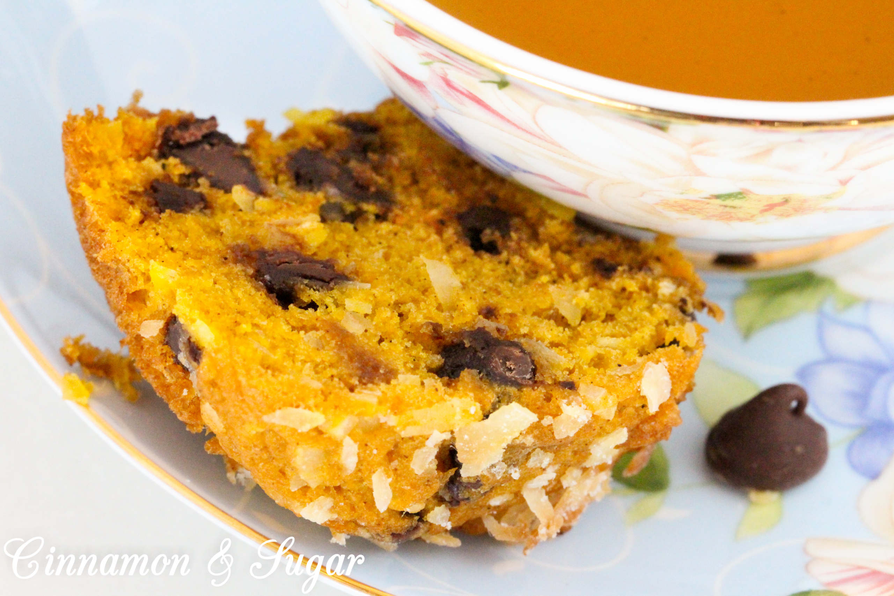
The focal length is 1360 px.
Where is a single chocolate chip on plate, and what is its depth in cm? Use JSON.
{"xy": [768, 441], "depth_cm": 13.0}
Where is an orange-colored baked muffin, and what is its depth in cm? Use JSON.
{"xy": [380, 319], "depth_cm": 11.8}
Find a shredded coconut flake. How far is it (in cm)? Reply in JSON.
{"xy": [491, 437], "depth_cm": 11.2}
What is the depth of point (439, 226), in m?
0.130
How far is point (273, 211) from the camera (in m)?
0.125
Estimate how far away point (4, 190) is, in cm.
13.2
